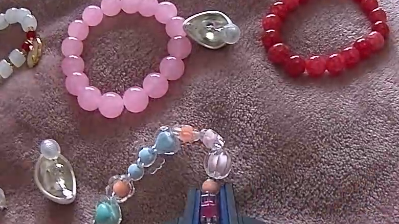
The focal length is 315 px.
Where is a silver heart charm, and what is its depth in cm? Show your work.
Position in the image: (211, 27)
Edge pixels: (188, 37), (233, 22)
Span in the image = sqrt((233 - 188)**2 + (37 - 22)**2) = 47 px
Physical span ~ 2.3 cm
Distance from the camera = focal length * physical span / span in the image = 315 * 2.3 / 47 = 15.4 cm
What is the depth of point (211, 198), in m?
0.12
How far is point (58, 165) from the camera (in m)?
0.13
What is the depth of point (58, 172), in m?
0.13
